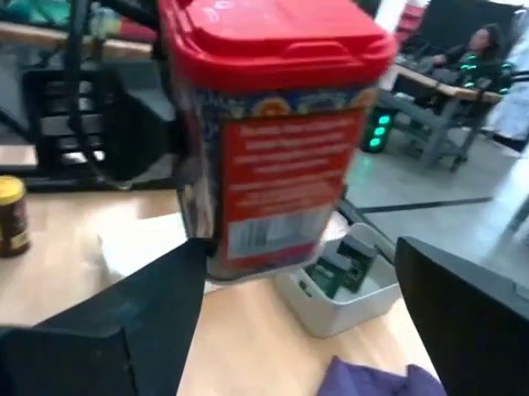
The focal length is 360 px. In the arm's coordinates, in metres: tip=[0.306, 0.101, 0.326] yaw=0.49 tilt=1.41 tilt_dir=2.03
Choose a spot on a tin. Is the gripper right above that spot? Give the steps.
Tin: at (271, 133)
Spot straight below the gripper: (297, 257)
Error right in the picture ≈ -0.016 m
Error up in the picture ≈ -0.002 m
Picture right, in the arm's axes = (cos(yaw), sin(yaw)) = (cos(0.49), sin(0.49)) = (0.882, 0.471)
Picture up, in the arm's axes = (-sin(yaw), cos(yaw)) = (-0.471, 0.882)
Move = error right × picture right + error up × picture up = -0.016 × (0.882, 0.471) + (-0.002) × (-0.471, 0.882) = (-0.013, -0.009) m
New position = tip + move = (0.306, 0.101) + (-0.013, -0.009) = (0.293, 0.092) m
Distance to move = √((-0.013)² + (-0.009)²) = 0.016 m
Lined up (within 0.02 m)? 0.016 < 0.02, so yes
